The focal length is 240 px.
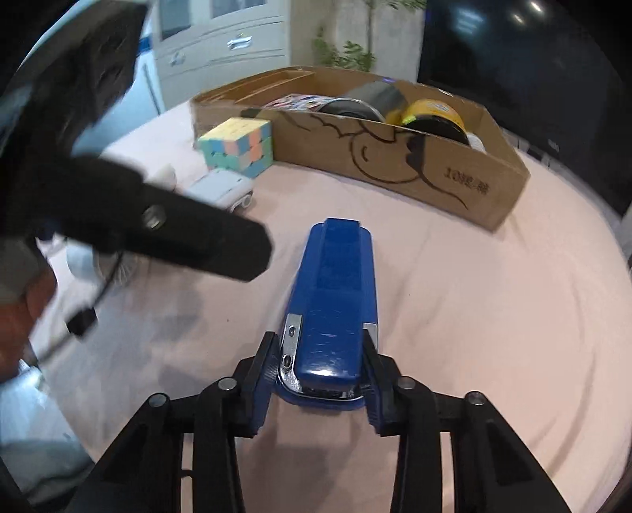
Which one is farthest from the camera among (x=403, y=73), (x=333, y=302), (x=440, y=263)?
(x=403, y=73)

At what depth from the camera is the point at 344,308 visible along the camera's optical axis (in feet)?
0.421

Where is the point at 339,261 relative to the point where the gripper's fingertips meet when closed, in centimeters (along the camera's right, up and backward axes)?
(1.4, 4.4, -2.3)

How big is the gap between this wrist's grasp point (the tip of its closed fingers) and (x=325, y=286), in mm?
31

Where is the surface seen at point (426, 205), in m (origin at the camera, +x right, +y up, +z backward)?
(0.112, 0.069, -0.223)

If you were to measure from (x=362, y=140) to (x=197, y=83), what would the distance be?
3.722ft

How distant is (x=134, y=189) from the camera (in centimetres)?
5.6

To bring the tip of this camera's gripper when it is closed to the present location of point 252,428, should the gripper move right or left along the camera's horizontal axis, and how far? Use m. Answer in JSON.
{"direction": "left", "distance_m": 0.022}

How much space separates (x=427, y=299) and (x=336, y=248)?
3.09 inches

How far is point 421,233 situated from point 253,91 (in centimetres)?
42.7

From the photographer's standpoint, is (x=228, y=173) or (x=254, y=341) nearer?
(x=254, y=341)

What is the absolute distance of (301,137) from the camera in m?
0.239

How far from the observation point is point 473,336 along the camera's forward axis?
0.151 m

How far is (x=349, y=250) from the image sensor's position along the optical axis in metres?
0.158

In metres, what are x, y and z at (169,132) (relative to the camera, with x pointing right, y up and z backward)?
(-0.296, 0.284, -0.364)

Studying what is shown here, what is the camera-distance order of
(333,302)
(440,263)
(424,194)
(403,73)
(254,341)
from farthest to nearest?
(403,73)
(424,194)
(440,263)
(254,341)
(333,302)

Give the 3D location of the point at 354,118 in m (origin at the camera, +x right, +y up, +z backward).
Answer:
(0.037, 0.148, -0.197)

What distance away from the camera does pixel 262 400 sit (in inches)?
3.12

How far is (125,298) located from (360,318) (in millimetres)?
208

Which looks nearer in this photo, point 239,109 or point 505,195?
point 505,195

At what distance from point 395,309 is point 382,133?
0.529ft

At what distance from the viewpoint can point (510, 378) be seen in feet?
0.425

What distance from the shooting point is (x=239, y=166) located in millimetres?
235

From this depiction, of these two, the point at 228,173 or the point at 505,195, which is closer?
the point at 505,195

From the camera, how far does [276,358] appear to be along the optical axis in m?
0.110

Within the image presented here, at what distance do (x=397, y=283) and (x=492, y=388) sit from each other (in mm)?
113

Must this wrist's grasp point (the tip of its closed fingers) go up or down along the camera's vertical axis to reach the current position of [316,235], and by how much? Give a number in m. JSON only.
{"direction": "up", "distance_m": 0.064}
